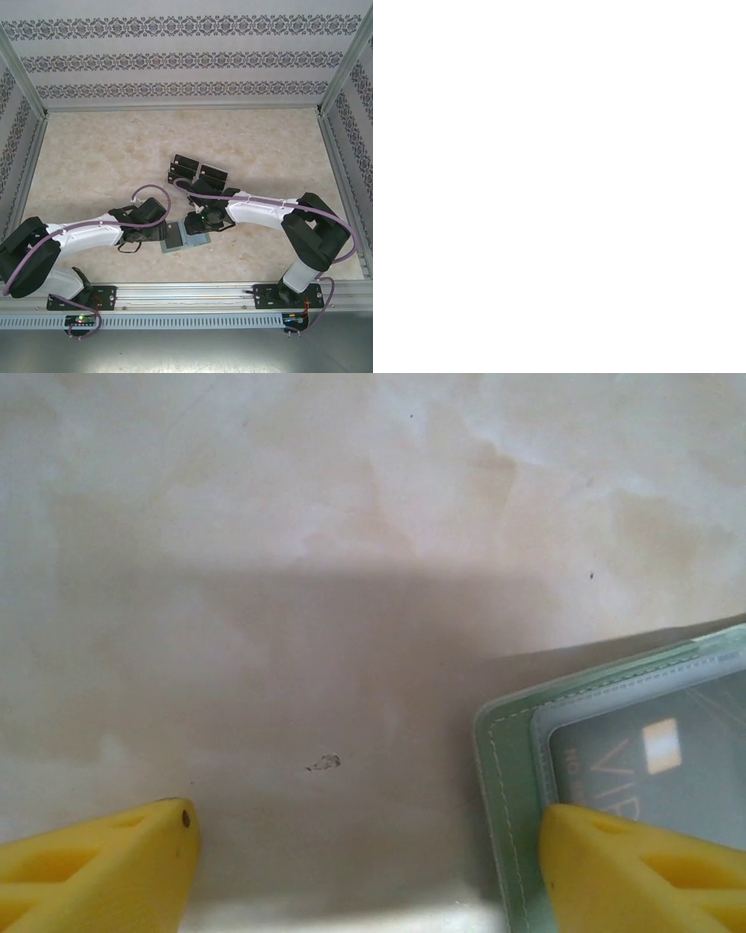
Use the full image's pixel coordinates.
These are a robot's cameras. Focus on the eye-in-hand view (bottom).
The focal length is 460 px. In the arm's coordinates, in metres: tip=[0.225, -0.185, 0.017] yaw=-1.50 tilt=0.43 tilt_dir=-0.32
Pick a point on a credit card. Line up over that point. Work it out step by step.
Credit card: pixel (682, 775)
Going straight down, the gripper lands at: (363, 810)
Offset right in the image ≈ 0.070 m
Offset up in the image ≈ 0.008 m
Image right, in the arm's axes = (cos(yaw), sin(yaw)) = (cos(-1.50), sin(-1.50)) = (0.071, -0.997)
Image up, in the arm's axes = (-sin(yaw), cos(yaw)) = (0.997, 0.071)
Move = offset right * image right + offset up * image up = 0.070 * (0.071, -0.997) + 0.008 * (0.997, 0.071) = (0.013, -0.069) m
New position = tip + move = (0.225, -0.185) + (0.013, -0.069) = (0.238, -0.254) m
Length of the move = sqrt(0.013^2 + (-0.069)^2) = 0.070 m
Lined up already (within 0.02 m)? 0.070 >= 0.02, so no
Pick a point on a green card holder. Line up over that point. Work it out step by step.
Green card holder: pixel (507, 771)
Going straight down, the gripper lands at: (363, 810)
Offset right in the image ≈ 0.029 m
Offset up in the image ≈ 0.011 m
Image right, in the arm's axes = (cos(yaw), sin(yaw)) = (cos(-1.50), sin(-1.50)) = (0.071, -0.997)
Image up, in the arm's axes = (-sin(yaw), cos(yaw)) = (0.997, 0.071)
Move = offset right * image right + offset up * image up = 0.029 * (0.071, -0.997) + 0.011 * (0.997, 0.071) = (0.013, -0.028) m
New position = tip + move = (0.225, -0.185) + (0.013, -0.028) = (0.238, -0.213) m
Length of the move = sqrt(0.013^2 + (-0.028)^2) = 0.031 m
Lined up already (within 0.02 m)? 0.031 >= 0.02, so no
